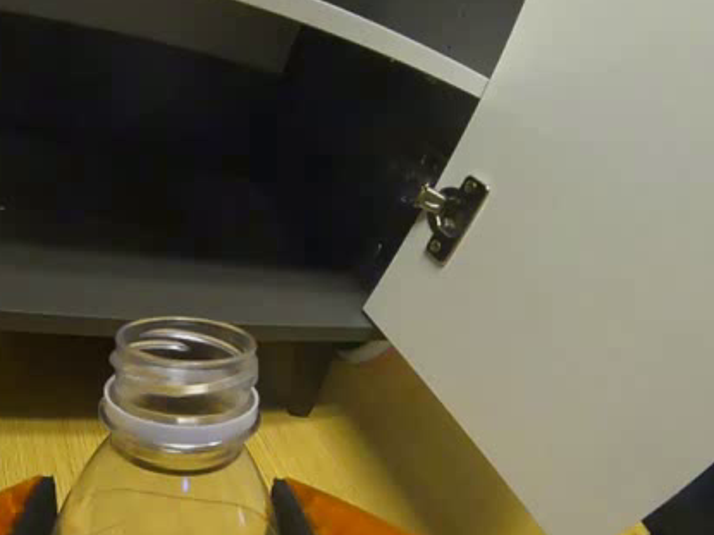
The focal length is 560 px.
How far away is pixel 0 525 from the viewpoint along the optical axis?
0.096 meters

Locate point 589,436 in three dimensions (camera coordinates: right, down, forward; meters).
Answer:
(0.121, 0.089, 0.244)

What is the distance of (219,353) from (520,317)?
206 mm

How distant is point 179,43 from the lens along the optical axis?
42.6 centimetres

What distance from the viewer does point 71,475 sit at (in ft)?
0.891

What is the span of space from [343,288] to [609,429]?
210mm

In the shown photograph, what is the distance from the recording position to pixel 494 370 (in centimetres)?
28.9

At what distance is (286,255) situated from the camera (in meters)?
0.388

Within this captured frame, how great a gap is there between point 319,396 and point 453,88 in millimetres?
293

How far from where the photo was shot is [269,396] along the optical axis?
42.3 centimetres

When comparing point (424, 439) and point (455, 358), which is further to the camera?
point (424, 439)

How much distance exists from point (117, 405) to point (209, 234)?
0.906 feet

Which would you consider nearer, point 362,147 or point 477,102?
point 477,102

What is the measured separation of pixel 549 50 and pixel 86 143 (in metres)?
0.357

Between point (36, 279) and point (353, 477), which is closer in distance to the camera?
point (36, 279)

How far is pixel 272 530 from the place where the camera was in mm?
121

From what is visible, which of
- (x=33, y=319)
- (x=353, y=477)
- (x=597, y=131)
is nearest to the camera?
(x=33, y=319)

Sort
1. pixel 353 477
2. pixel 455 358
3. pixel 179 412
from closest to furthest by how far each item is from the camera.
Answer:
pixel 179 412, pixel 455 358, pixel 353 477

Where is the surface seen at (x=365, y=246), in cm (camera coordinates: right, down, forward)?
(0.7, -1.6, 39.1)

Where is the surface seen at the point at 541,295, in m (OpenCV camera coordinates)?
(0.097, 0.016, 0.275)

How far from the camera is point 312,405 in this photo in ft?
1.387

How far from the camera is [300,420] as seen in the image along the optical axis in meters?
0.422

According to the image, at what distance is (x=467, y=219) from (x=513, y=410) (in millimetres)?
119
